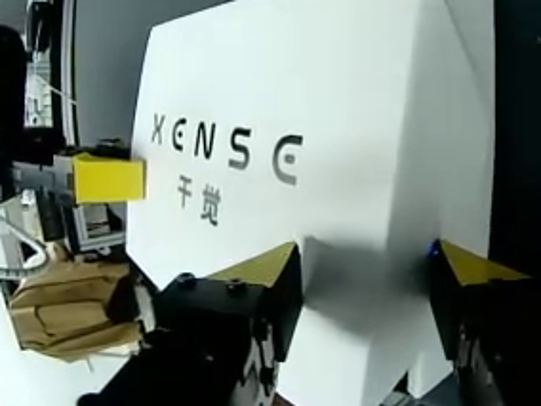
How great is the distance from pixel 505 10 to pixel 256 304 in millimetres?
116

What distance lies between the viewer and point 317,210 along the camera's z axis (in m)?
0.117

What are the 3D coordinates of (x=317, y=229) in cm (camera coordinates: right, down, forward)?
(1.3, 0.8, 11.7)

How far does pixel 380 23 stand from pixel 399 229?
5.5 centimetres

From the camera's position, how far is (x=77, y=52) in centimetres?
64.9

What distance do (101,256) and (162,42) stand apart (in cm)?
222.0

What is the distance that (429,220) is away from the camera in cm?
10.4

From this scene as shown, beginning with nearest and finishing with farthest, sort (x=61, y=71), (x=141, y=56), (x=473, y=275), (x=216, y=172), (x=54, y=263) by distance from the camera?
(x=473, y=275), (x=216, y=172), (x=141, y=56), (x=61, y=71), (x=54, y=263)

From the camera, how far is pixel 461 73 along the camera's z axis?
98 millimetres

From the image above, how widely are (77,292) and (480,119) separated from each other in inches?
88.65

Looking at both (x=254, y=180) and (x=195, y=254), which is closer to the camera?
(x=254, y=180)

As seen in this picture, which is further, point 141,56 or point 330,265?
point 141,56

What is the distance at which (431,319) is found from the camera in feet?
0.378

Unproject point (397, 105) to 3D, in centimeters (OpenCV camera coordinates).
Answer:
(3.1, -2.4, 9.4)

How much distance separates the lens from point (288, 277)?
0.351 feet

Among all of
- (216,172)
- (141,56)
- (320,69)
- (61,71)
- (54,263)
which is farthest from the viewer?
(54,263)

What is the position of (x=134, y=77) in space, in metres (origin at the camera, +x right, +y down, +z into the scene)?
(-0.143, -0.117, 0.379)

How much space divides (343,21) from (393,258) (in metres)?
0.068

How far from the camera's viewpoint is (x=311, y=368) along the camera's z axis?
12.2cm

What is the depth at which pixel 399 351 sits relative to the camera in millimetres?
111

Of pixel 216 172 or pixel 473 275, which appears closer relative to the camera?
pixel 473 275

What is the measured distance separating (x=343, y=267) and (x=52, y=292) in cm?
220.3

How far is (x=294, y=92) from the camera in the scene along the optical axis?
4.82 inches
